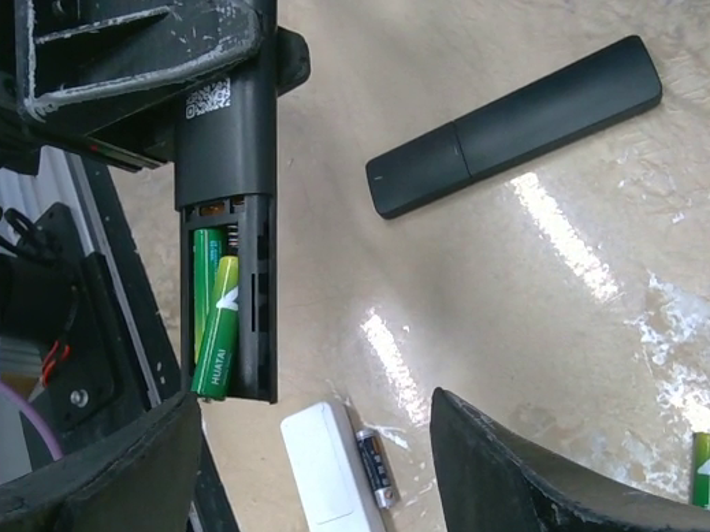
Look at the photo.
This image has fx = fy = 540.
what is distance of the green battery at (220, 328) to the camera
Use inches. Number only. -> 6
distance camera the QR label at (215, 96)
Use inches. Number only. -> 6
